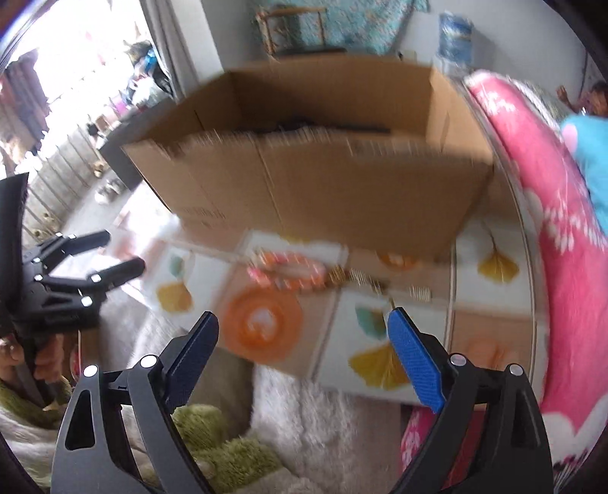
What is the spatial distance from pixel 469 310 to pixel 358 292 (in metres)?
0.100

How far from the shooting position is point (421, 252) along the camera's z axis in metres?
0.174

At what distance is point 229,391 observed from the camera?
204mm

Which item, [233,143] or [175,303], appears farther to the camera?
[175,303]

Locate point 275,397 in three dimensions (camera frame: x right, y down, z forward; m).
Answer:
(-0.022, 0.124, 0.169)

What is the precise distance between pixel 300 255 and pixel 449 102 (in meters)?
0.206

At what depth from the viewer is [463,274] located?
0.170 meters

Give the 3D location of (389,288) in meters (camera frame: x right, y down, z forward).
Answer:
(0.071, 0.030, 0.180)

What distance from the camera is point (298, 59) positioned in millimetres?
241

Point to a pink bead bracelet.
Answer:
[287, 272]

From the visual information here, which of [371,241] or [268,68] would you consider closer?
[371,241]

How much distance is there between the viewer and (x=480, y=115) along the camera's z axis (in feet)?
0.980

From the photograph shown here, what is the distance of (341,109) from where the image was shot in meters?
0.291

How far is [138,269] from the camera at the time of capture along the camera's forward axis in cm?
15.8

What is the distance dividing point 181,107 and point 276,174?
19.4 centimetres

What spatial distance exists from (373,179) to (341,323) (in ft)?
0.352

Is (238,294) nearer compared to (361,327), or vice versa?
(361,327)

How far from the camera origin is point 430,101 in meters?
0.229
